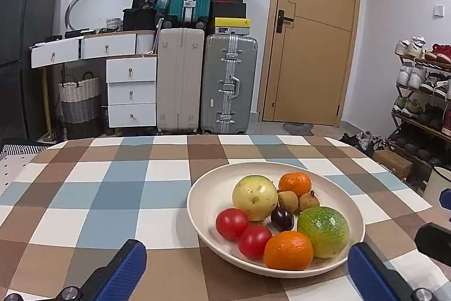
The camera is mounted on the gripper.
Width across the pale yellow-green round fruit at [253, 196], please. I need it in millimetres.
45 millimetres
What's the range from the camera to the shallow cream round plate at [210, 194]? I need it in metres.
0.291 metres
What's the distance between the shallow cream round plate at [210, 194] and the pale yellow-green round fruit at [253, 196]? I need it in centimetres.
7.4 centimetres
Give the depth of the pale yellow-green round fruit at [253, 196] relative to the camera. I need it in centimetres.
23.7 centimetres
